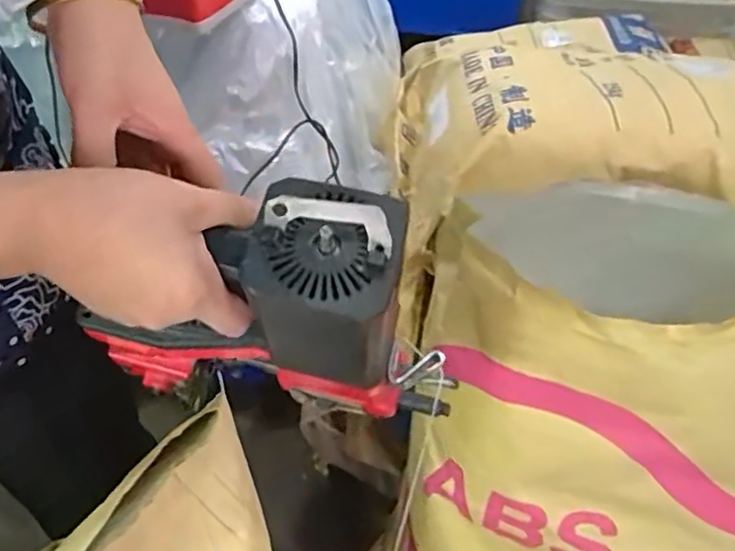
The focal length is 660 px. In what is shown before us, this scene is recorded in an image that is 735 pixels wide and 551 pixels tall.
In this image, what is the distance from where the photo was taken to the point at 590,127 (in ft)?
2.838

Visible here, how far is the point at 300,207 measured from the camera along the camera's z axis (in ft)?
0.940

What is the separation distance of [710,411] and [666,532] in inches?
5.59

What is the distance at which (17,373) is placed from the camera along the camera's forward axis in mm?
433

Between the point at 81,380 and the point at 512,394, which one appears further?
the point at 512,394

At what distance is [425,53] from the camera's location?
1.487 m

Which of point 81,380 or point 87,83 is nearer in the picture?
point 87,83

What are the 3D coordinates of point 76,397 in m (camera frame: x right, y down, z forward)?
(-0.235, 0.097, 0.511)

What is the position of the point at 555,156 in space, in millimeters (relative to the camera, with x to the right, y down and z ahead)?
(226, -151, 847)

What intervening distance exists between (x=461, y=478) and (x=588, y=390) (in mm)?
189

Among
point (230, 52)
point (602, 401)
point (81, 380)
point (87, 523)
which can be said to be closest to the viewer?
point (87, 523)

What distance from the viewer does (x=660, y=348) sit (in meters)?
0.586

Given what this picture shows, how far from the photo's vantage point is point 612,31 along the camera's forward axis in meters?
1.489

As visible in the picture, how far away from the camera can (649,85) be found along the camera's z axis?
3.024 feet

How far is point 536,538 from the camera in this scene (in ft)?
2.358

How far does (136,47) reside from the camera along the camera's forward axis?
32.5 cm

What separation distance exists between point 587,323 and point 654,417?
0.379 feet

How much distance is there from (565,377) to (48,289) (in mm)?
428

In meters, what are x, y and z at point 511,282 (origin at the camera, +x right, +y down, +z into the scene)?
(0.123, 0.003, 0.612)

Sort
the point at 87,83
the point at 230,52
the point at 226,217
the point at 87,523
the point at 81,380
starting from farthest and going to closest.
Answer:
the point at 230,52 → the point at 81,380 → the point at 87,523 → the point at 226,217 → the point at 87,83

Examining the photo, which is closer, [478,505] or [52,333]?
[52,333]

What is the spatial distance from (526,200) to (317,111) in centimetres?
26.6

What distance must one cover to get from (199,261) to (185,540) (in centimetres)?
30.5
